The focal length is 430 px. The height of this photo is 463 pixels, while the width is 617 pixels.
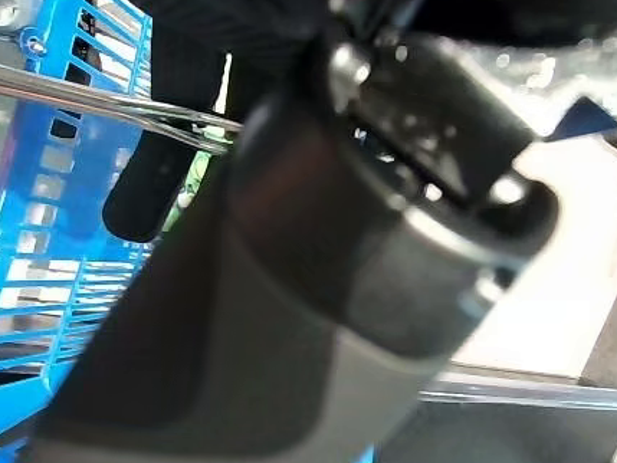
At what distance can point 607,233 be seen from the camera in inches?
37.06

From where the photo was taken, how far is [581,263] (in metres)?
0.930

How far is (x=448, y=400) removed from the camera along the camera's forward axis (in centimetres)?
63.5

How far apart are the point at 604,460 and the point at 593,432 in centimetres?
14.3

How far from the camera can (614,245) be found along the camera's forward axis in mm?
970

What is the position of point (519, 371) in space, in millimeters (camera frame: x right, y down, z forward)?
(473, 313, 937)

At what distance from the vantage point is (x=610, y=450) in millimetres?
933

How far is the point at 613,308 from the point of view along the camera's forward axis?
1031mm

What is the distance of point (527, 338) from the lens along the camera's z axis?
3.010 ft

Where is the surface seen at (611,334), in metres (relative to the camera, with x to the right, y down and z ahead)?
(0.752, 0.255, 1.021)

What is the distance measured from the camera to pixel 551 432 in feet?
2.587

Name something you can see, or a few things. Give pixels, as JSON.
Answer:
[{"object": "wire handle", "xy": [7, 79]}]
